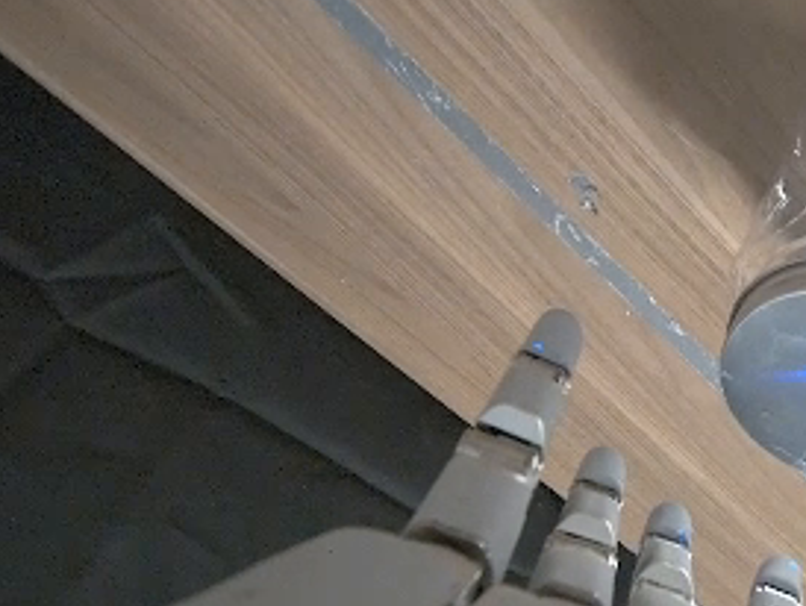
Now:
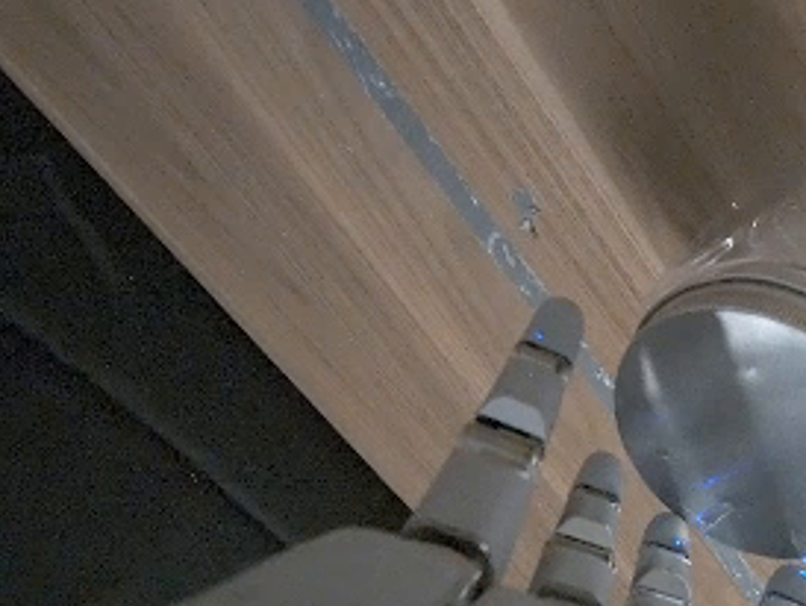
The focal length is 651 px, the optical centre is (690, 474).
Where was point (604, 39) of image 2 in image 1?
[634, 23]
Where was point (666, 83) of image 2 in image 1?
[698, 54]
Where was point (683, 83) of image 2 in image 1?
[714, 52]
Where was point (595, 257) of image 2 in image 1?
[651, 223]
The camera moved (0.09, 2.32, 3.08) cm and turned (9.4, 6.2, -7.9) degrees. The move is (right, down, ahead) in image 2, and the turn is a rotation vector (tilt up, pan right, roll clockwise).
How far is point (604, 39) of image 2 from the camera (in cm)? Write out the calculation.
In image 1: (634, 23)
Lens distortion: small, but non-square pixels can throw off triangulation
Depth ~ 21.6 cm
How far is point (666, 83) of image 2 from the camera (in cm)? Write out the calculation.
In image 1: (698, 54)
Lens distortion: small, but non-square pixels can throw off triangulation
Depth ~ 21.8 cm
